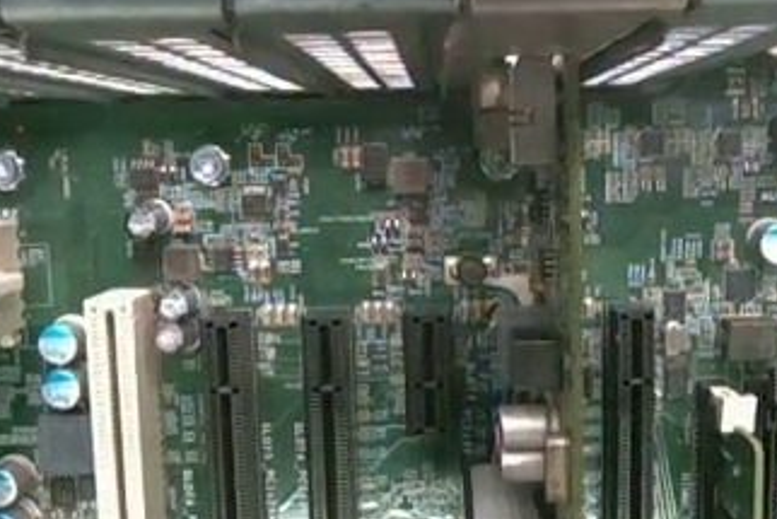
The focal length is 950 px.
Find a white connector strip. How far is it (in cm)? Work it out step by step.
Pixel: (117, 317)
Opposite edges: (98, 489), (166, 486)
Size in pixels = √((166 − 98)² + (489 − 486)²) = 68 px
Physical size ≈ 1.3 cm
Depth = focal length × physical size / size in pixels = 950 × 1.3 / 68 = 18.2 cm
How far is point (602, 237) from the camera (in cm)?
19.5
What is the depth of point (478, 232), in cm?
19.4
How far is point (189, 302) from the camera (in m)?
0.189
